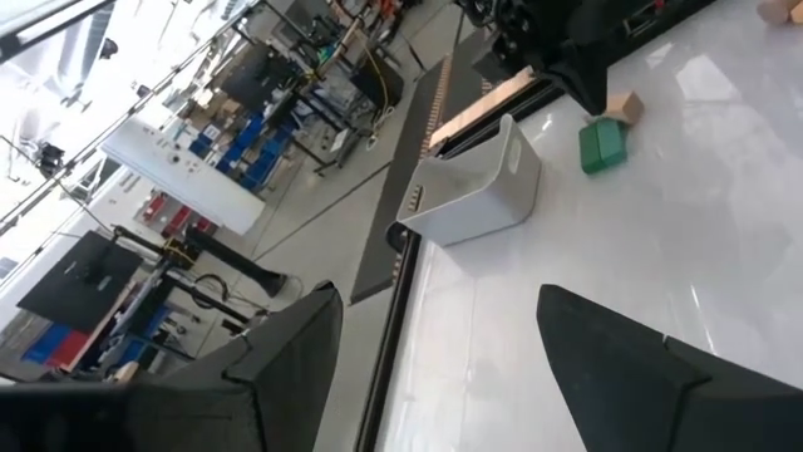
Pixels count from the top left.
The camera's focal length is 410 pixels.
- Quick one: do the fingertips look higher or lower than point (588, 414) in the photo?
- Higher
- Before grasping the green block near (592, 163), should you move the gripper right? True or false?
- True
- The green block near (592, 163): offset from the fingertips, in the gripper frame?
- Right 20.7 centimeters / down 3.3 centimeters / forward 37.3 centimeters
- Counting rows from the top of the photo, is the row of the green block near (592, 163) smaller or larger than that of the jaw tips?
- Smaller
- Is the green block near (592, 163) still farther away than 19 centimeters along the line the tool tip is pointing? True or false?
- True
